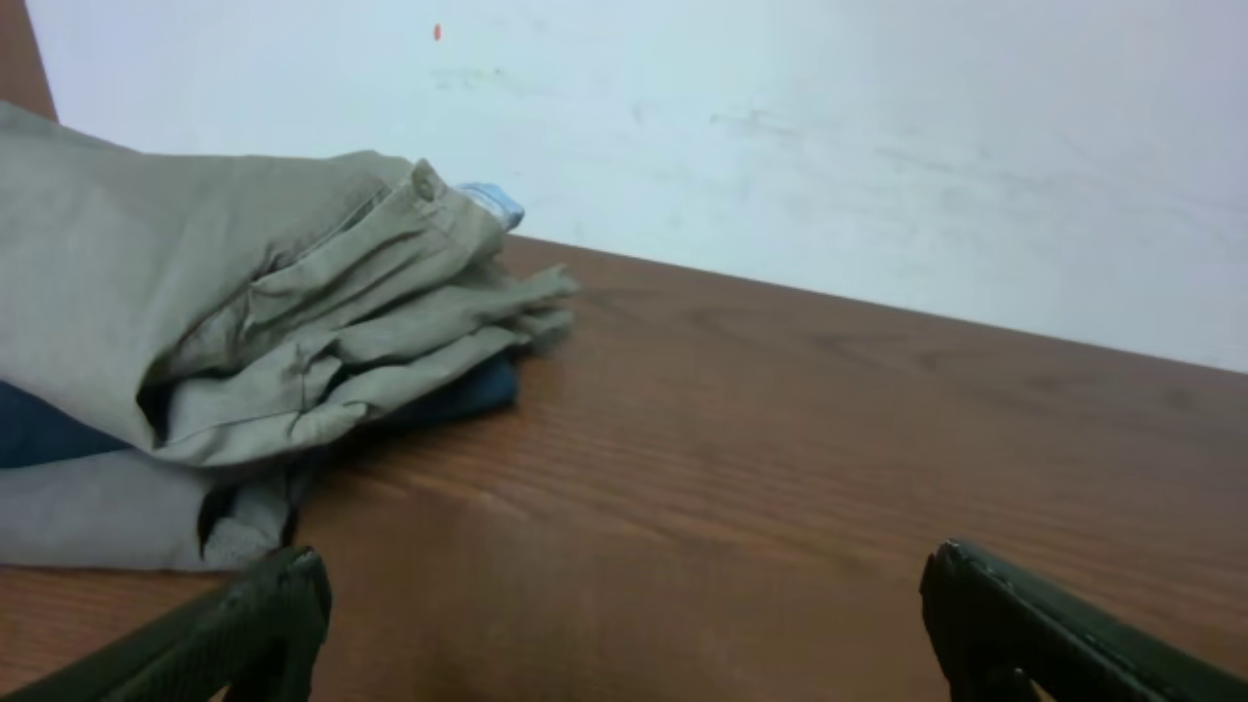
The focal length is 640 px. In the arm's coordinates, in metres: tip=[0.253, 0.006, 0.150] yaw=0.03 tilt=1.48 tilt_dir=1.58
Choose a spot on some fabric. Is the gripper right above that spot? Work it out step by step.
Fabric: pixel (279, 291)
Going straight down, the gripper lands: below the image
Offset right in the image ≈ -0.130 m
Offset up in the image ≈ 0.163 m
Image right, in the arm's axes = (cos(yaw), sin(yaw)) = (cos(0.03), sin(0.03)) = (1.000, 0.030)
Image up, in the arm's axes = (-sin(yaw), cos(yaw)) = (-0.030, 1.000)
Move = offset right × image right + offset up × image up = -0.130 × (1.000, 0.030) + 0.163 × (-0.030, 1.000) = (-0.135, 0.159) m
Goal = tip + move = (0.253, 0.006) + (-0.135, 0.159) = (0.118, 0.165) m
Distance to move = √((-0.135)² + 0.159²) = 0.209 m
Lined up (within 0.02 m)? 0.209 ≥ 0.02, so no
